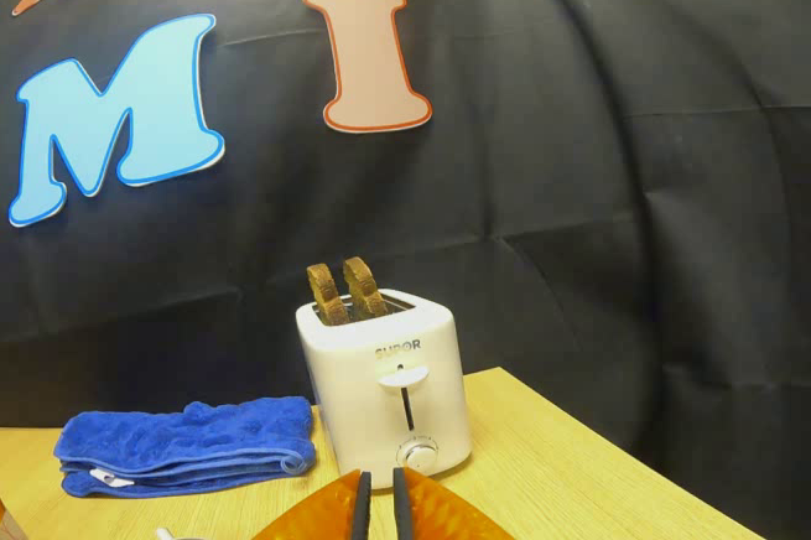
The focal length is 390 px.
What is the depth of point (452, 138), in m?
0.520
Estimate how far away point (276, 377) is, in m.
0.516
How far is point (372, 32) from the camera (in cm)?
46.4
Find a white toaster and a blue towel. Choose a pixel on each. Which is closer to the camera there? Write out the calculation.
White toaster: at (383, 358), depth ≈ 28.6 cm
Blue towel: at (207, 448), depth ≈ 36.1 cm
Depths: 28.6 < 36.1
Closer: white toaster
